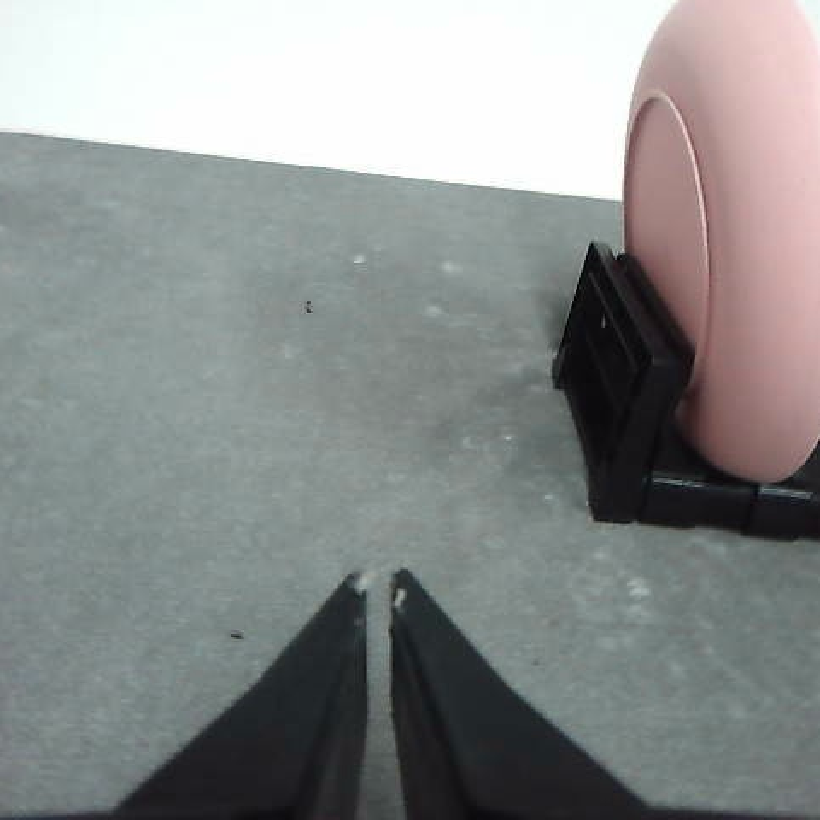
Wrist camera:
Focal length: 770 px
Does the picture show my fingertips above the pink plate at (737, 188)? no
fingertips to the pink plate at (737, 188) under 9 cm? no
